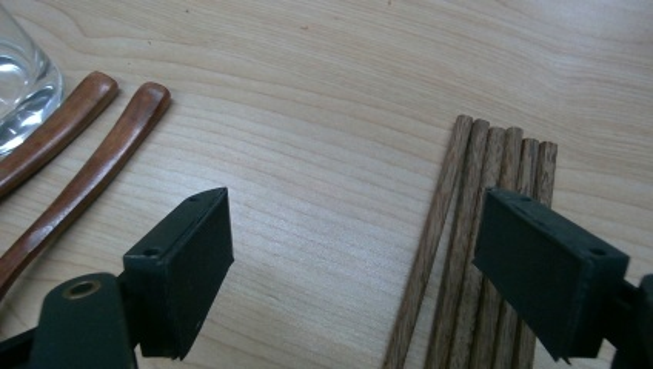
**What is the distance between the surface at (291, 123) and the desk at (331, 93), measured point to point?**
It comes to 25 mm.

**What is the distance between the surface at (509, 192) and the surface at (399, 99), measured point to point?**
It comes to 85 mm.

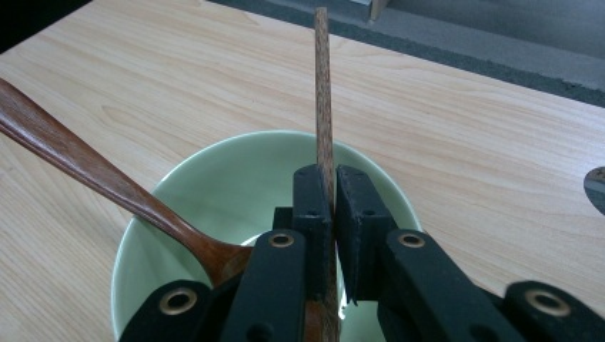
**What is the distance between the dark wooden spoon at (107, 177) and the surface at (119, 220), measured point to point?**
It comes to 96 mm.

**What is the distance between the surface at (263, 328) and the surface at (340, 210), measured point to point?**
It comes to 49 mm.

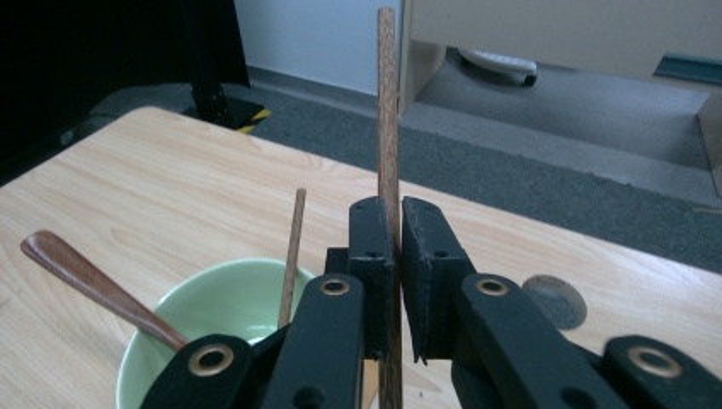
**What is the distance between the surface at (407, 132) and the surface at (697, 137), measured point to point?**
It comes to 1136 mm.

**What is the distance between the surface at (445, 266) and the surface at (458, 171), measured point to point?**
It comes to 1291 mm.

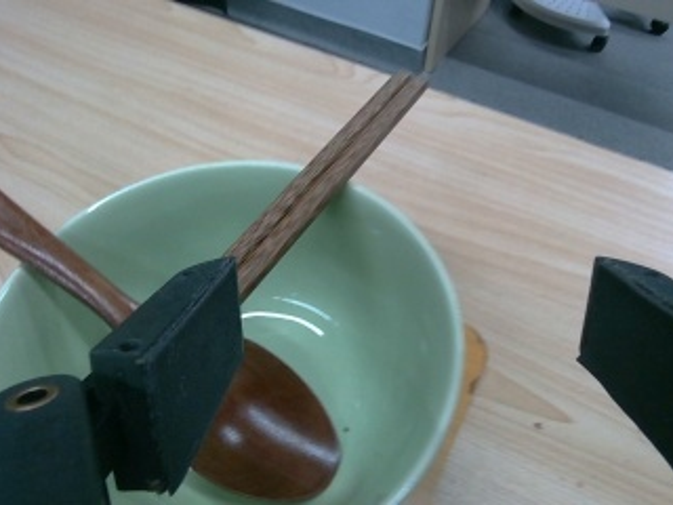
**What is the distance between the chopsticks at (335, 175) and the surface at (312, 211), measured point to point?**
It comes to 16 mm.

**What is the distance between the surface at (621, 87) and the surface at (671, 409), measured point to point?**
It comes to 1698 mm.

